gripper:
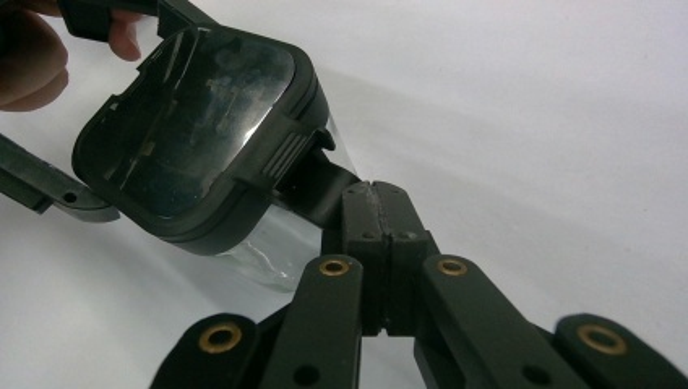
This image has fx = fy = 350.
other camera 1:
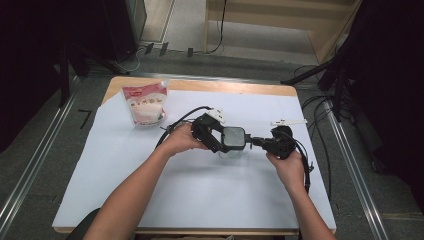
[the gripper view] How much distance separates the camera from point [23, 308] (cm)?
21.3 centimeters
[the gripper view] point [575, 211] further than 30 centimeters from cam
no
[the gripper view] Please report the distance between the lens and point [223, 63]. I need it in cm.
11.8 centimeters
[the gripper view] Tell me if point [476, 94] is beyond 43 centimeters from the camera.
no
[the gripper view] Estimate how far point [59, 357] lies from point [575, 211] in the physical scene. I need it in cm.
27.0 centimeters
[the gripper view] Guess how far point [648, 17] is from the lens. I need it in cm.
18.4 centimeters
